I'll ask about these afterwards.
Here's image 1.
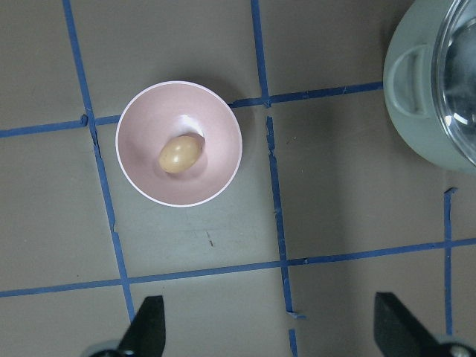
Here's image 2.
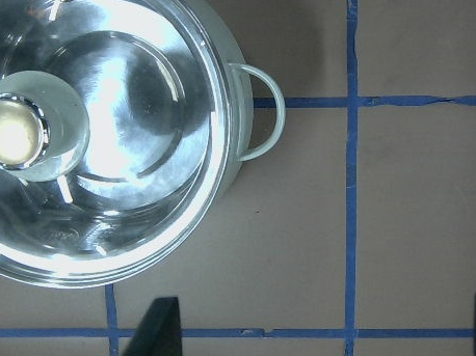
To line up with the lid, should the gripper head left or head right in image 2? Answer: Left.
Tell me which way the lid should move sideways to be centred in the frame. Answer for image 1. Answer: Left.
